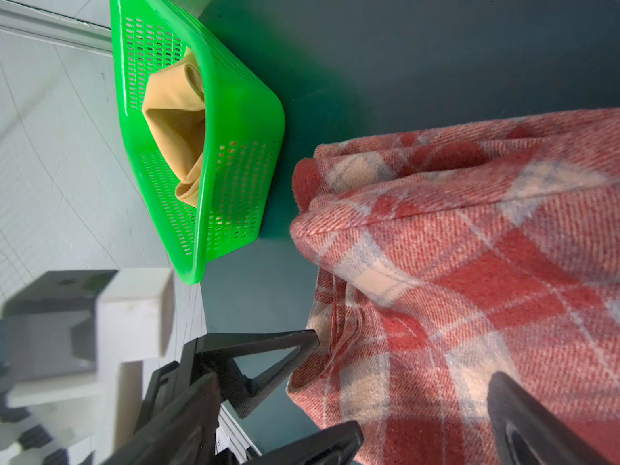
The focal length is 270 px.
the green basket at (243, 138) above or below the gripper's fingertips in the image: above
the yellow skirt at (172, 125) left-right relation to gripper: left
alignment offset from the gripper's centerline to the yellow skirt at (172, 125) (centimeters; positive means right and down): [-16, -6]
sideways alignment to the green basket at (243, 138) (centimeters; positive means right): -10
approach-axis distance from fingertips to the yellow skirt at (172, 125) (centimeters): 21
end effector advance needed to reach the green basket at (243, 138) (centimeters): 22
